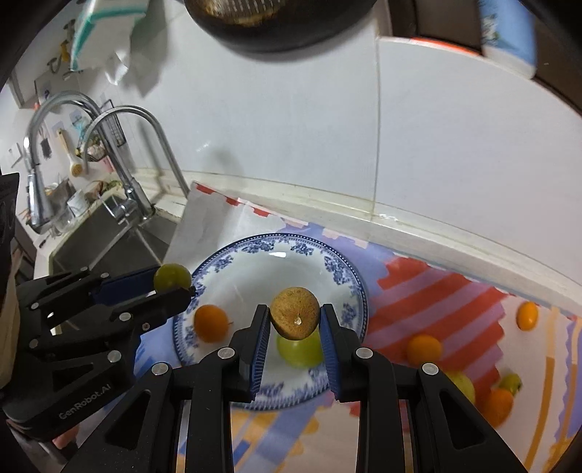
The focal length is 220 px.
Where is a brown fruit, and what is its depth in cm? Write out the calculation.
Position in the image: (294, 307)
Opposite edges: (294, 287), (294, 340)
Apparent size = 340 − 287 = 53 px
Physical size ≈ 2.8 cm
Distance from the camera = focal length × physical size ÷ apparent size = 220 × 2.8 ÷ 53 = 11.6 cm
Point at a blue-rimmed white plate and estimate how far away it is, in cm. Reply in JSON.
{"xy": [243, 276], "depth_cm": 27.3}
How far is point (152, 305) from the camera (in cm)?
10.8
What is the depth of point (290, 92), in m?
0.197
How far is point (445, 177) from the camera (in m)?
0.177
